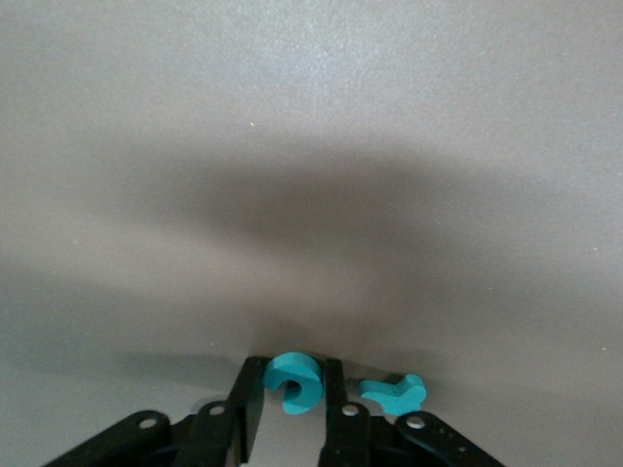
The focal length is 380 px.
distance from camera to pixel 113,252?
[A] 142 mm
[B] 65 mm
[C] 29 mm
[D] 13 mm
A
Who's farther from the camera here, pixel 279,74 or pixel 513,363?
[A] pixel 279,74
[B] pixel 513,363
B
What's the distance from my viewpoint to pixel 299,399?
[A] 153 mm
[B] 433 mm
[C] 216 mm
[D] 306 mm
A
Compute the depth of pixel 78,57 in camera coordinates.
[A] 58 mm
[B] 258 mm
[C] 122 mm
C
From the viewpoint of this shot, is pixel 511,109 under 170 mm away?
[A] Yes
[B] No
A
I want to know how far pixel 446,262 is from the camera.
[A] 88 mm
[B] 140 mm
B
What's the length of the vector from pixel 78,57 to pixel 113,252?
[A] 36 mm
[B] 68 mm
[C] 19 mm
B
